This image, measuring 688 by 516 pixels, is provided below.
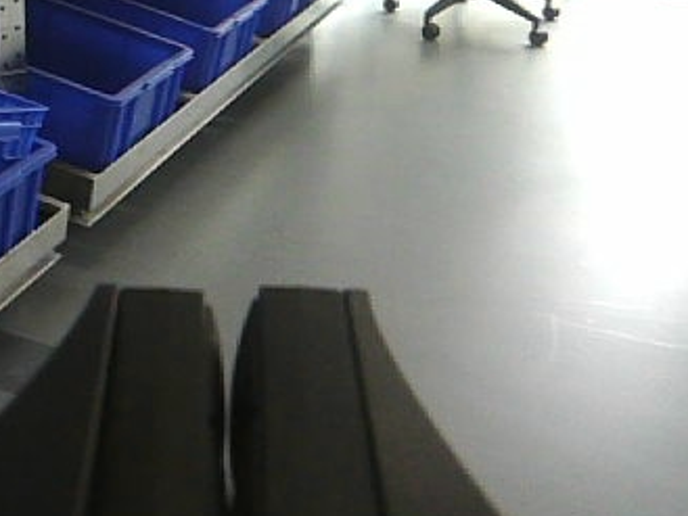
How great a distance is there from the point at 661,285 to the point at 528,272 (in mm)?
246

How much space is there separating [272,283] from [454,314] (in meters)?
0.335

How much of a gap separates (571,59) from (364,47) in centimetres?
65.0

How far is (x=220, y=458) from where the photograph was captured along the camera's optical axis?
0.093 m

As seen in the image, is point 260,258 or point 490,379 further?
point 260,258

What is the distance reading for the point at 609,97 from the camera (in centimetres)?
305.3

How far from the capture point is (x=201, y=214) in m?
2.194

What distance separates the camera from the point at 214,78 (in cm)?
226.2

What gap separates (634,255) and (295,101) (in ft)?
3.515

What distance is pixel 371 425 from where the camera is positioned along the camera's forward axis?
0.316 ft

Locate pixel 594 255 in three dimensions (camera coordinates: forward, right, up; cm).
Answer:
(216.8, 49.4, 1.0)

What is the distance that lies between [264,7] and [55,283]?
1.035 metres

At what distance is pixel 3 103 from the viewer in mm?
1514

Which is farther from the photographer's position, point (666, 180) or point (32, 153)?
point (666, 180)

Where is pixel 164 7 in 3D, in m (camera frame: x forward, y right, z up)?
(2.459, -0.437, 0.617)

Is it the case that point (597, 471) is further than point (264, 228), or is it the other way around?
point (264, 228)

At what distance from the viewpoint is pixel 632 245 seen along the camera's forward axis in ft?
7.321

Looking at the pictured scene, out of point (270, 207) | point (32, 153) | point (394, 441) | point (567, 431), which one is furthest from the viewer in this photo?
point (270, 207)

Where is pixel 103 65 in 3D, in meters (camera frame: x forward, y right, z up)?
(2.050, -0.490, 0.393)

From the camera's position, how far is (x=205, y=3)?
2432 millimetres

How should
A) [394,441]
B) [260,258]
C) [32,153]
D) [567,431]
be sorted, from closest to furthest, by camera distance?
[394,441] → [32,153] → [567,431] → [260,258]

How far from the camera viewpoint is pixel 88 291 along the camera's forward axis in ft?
6.172

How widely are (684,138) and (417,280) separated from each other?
3.677ft
